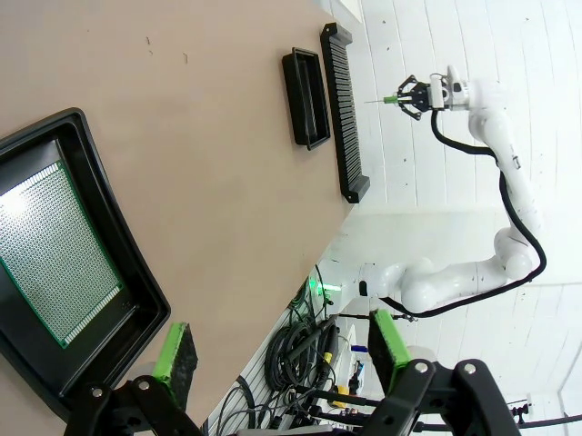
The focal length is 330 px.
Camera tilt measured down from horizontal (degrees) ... 25
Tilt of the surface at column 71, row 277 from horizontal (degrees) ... 1
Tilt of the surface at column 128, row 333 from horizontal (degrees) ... 69
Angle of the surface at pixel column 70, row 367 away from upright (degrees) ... 89
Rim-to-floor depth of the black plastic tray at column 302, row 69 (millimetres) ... 24
